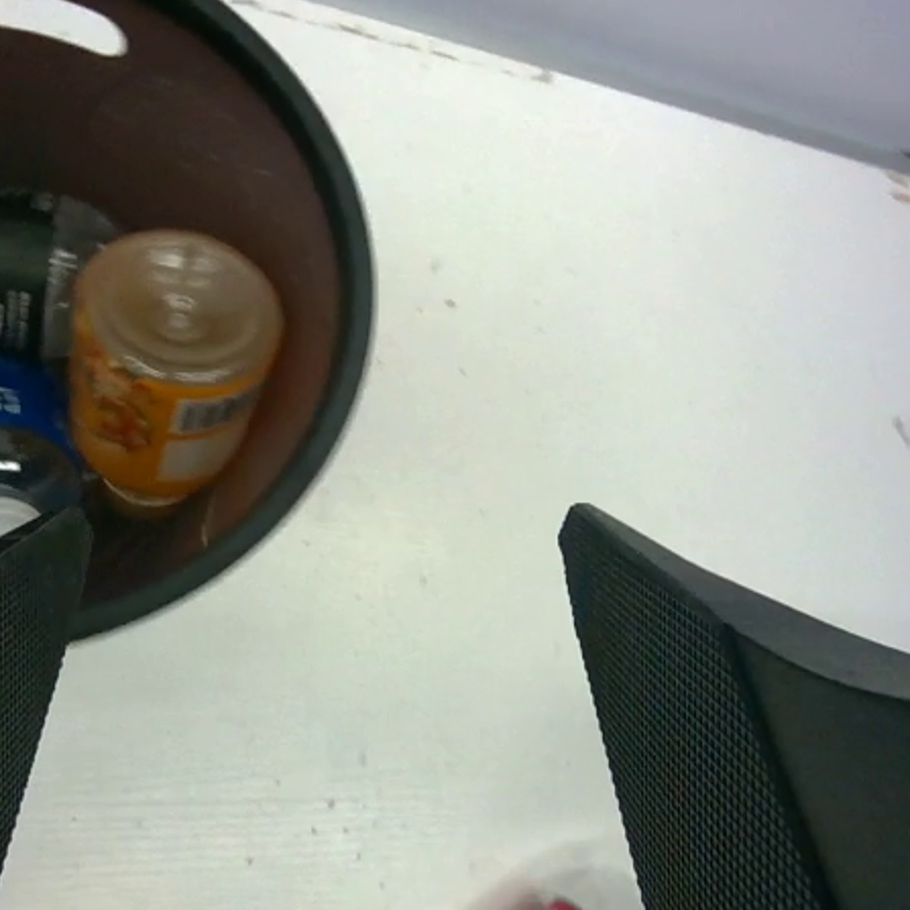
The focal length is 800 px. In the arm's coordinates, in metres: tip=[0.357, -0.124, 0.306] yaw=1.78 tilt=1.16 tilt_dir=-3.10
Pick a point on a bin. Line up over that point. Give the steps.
Bin: pixel (186, 127)
Spot straight below the gripper: (134, 623)
Gap right in the picture: about -0.019 m (measured in the arm's xy plane; from this camera angle, the point appears right of the landing spot)
Gap up in the picture: about 0.147 m
Picture right, in the arm's axes = (cos(yaw), sin(yaw)) = (cos(1.78), sin(1.78)) = (-0.208, 0.978)
Picture up, in the arm's axes = (-sin(yaw), cos(yaw)) = (-0.978, -0.208)
Move = gap right * picture right + gap up * picture up = -0.019 * (-0.208, 0.978) + 0.147 * (-0.978, -0.208) = (-0.140, -0.049) m
New position = tip + move = (0.357, -0.124) + (-0.140, -0.049) = (0.217, -0.173) m
Distance to move = sqrt((-0.140)^2 + (-0.049)^2) = 0.148 m
Lined up before moving (within 0.02 m)? 0.148 >= 0.02, so no
